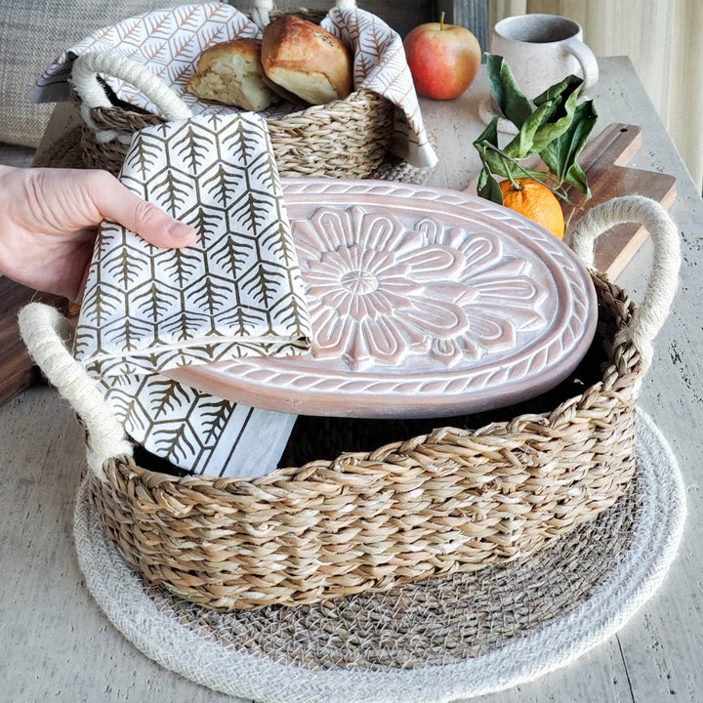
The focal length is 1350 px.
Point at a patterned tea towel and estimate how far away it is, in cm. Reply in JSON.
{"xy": [197, 294], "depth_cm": 80.2}
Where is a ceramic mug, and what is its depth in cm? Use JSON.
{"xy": [544, 51], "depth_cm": 125.8}
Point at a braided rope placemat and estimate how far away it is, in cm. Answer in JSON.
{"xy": [416, 616], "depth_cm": 82.1}
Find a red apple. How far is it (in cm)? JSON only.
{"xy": [442, 59], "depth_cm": 134.8}
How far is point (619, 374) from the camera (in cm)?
80.8
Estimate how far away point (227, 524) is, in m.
0.77
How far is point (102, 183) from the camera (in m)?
0.84
